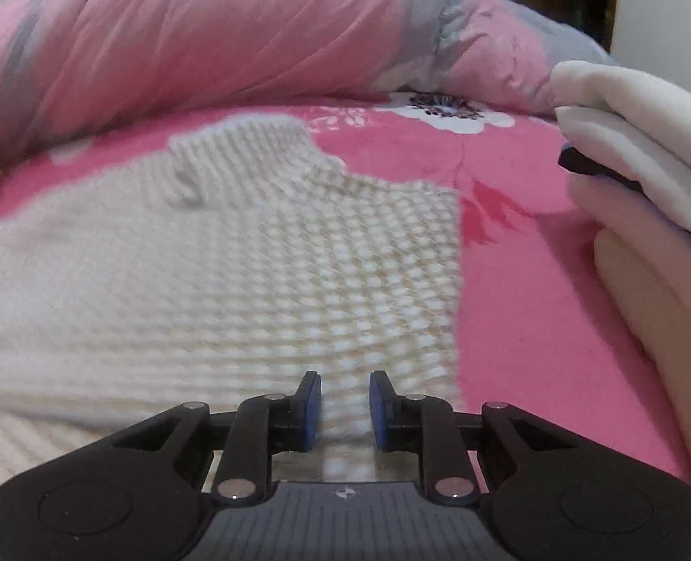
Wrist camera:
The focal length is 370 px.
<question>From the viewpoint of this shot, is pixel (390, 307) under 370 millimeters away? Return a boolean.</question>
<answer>True</answer>
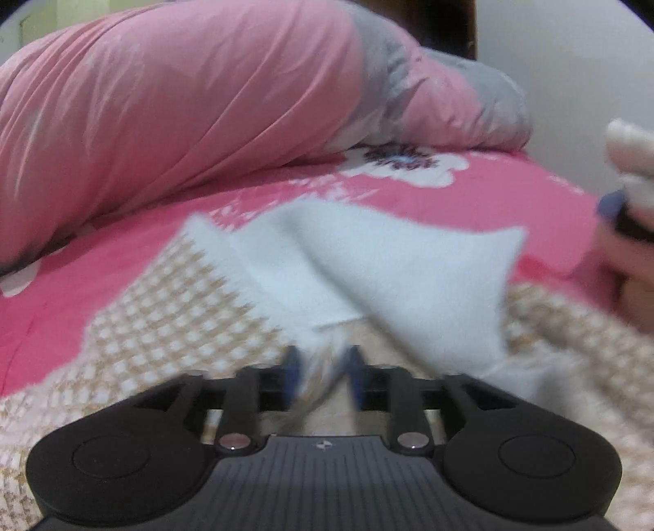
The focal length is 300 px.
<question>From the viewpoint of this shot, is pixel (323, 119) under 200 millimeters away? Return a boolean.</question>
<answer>False</answer>
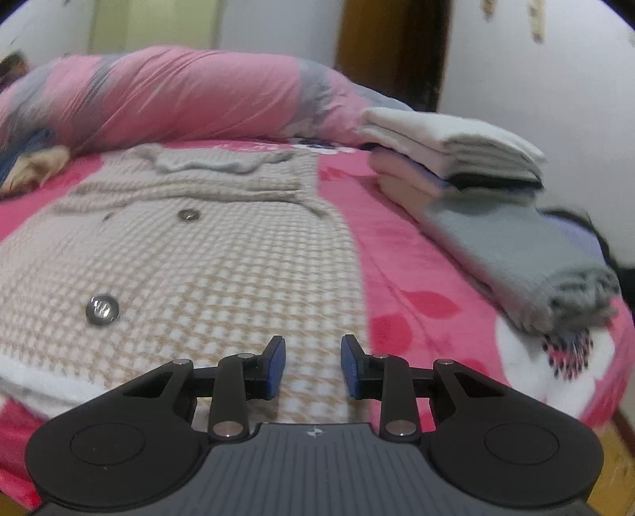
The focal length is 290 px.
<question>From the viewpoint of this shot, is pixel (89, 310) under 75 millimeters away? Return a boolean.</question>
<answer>False</answer>
